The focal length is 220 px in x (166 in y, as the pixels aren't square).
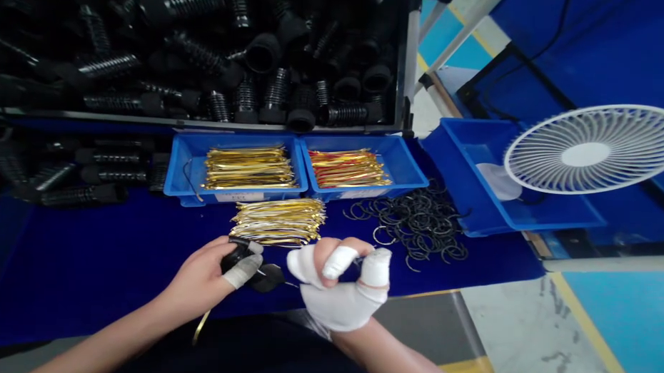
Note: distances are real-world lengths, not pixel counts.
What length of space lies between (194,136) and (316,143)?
0.686 ft

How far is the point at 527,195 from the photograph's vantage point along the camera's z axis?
508 mm

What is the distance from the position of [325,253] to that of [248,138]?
0.29m

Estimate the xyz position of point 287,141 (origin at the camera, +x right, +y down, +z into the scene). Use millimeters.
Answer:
(-80, -103, 394)

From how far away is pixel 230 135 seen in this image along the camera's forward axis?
363mm

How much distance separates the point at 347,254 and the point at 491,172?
0.45 m

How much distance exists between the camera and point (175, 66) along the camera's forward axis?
0.28 metres

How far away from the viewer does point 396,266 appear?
37.1 centimetres

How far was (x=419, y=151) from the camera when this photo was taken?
0.53 meters

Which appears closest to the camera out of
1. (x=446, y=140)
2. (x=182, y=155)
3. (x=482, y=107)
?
(x=182, y=155)

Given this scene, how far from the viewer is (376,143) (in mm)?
471

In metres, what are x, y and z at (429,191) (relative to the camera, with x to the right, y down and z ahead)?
(0.182, 0.015, 0.467)

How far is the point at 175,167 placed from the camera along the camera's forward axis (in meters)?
0.30

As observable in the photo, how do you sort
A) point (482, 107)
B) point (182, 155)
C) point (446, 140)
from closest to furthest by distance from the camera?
point (182, 155) < point (446, 140) < point (482, 107)

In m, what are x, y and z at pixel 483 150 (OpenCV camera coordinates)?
(0.354, -0.110, 0.620)

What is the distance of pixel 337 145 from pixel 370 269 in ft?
1.06

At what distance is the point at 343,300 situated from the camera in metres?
0.19

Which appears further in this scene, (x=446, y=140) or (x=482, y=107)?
(x=482, y=107)

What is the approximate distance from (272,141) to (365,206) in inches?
8.77

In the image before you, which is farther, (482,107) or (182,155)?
(482,107)

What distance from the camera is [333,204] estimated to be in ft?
1.31

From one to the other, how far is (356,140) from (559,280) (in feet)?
7.78
